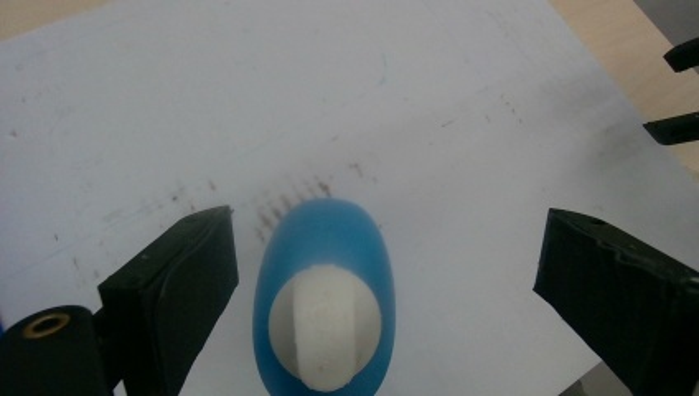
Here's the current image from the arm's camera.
1. Range to point (x=528, y=193) in inches? Format: JSON
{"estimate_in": 12.7}
2. Is point (x=58, y=218) in front of point (x=673, y=213), as seen from the camera? Format: JSON
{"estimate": true}
3. What's the as-the-crow-flies distance from point (x=116, y=45) to point (x=633, y=96) in inches? Format: JSON
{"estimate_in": 20.7}
4. Say the depth of point (x=440, y=240). Give it in inches. Format: JSON
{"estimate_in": 12.0}
5. Estimate the real-world distance between point (x=523, y=160) and point (x=528, y=193). Give it in inches. Format: JSON
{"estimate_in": 1.3}
6. Can you see whether point (x=633, y=96) or point (x=523, y=160) is farther from the camera? Format: JSON
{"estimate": "point (x=633, y=96)"}
